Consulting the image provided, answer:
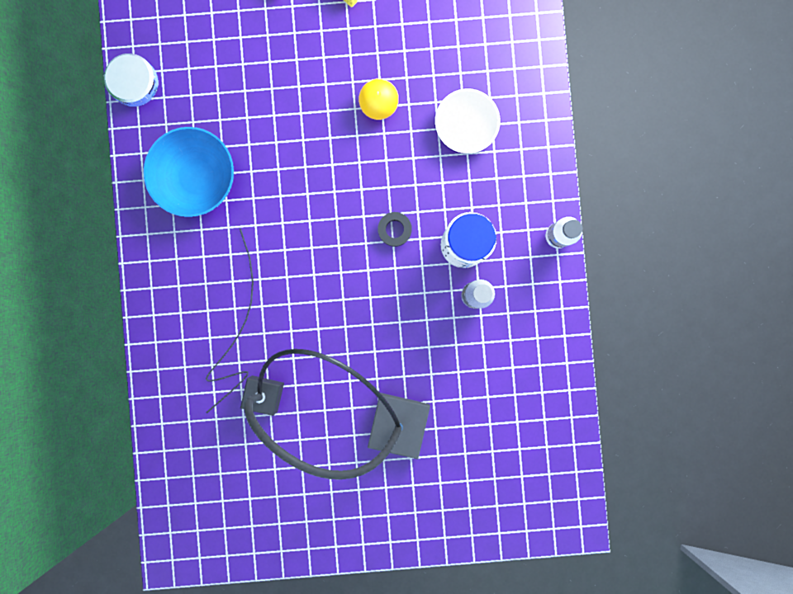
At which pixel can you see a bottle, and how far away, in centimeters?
[564,233], 120.1 centimeters

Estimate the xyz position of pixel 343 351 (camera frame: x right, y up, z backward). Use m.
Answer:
(-0.094, -0.096, -1.305)

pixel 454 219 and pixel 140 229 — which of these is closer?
pixel 454 219

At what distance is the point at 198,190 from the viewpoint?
1.306 m

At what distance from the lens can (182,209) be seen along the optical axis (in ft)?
4.215

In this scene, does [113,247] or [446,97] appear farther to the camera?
[113,247]

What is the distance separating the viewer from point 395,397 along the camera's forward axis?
4.214ft

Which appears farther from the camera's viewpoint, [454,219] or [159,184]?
[159,184]

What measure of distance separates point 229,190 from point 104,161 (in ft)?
2.873

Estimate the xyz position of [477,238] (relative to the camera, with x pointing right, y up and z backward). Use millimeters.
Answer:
(127, 91, -1163)

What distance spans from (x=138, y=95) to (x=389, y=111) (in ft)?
1.421

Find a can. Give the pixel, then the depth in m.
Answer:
(130, 80), 1.278 m

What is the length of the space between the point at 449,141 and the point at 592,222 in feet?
2.891

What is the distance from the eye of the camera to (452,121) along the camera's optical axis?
1.307 metres

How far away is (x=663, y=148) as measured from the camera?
2.056 metres

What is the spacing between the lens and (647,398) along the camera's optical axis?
2044 millimetres

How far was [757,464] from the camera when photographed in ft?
6.696

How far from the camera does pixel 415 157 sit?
1.311 metres

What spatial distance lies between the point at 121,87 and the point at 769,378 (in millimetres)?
1784
